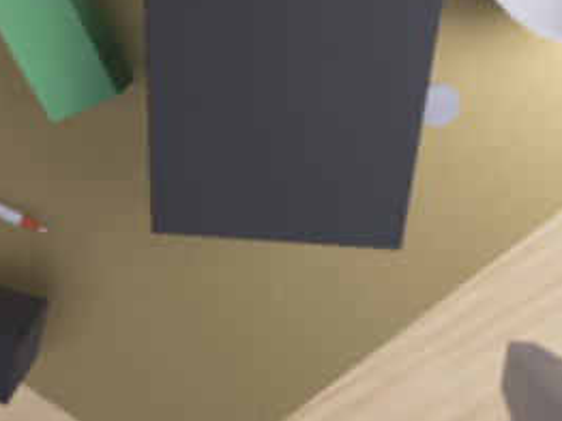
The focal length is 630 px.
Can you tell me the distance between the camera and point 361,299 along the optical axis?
404 millimetres

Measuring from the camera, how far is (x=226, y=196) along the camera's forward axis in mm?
288

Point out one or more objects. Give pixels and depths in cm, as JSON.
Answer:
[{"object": "box", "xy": [288, 65], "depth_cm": 26.2}, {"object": "coin", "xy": [440, 106], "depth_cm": 34.8}, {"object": "block", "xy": [56, 31], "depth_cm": 30.5}]

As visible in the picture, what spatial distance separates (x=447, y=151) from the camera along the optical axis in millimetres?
361

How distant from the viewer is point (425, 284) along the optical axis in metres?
0.40

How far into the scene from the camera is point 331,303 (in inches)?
15.98

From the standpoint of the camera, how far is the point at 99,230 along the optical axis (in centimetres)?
38.9

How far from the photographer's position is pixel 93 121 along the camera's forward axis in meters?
0.36

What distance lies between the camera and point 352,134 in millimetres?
274
